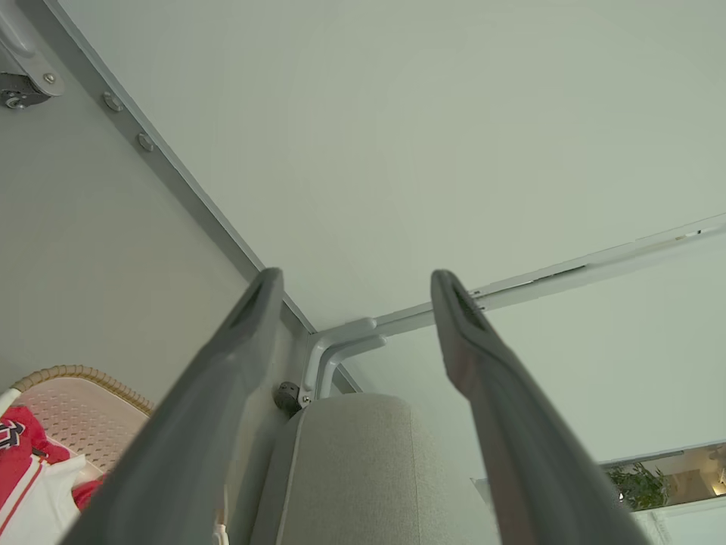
Is the surface at (208, 38) more than 300 mm from where the picture was taken? Yes or no? -> Yes.
How far back from the lens is the surface at (600, 401) in millimeters? Tell me briefly. -> The distance between the lens and the surface at (600, 401) is 1086 mm.
distance from the surface at (383, 235) to the surface at (342, 441) in millimeters? Tell me briefly. -> Measured in 3D, the distance from the surface at (383, 235) to the surface at (342, 441) is 391 mm.
Let me know the depth of the surface at (342, 441). Measure in millimeters. Tell me briefly. -> The distance from the camera to the surface at (342, 441) is 642 mm.
